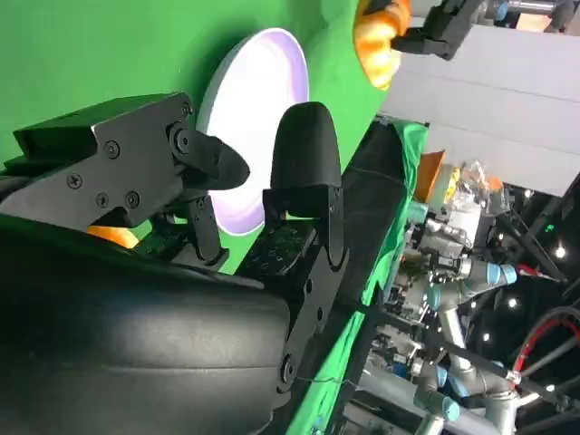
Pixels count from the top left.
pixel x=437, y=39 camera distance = 350mm
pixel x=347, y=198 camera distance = 1164mm
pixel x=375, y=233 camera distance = 1100mm
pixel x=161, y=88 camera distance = 227mm
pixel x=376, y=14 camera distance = 352mm
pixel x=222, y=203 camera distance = 307mm
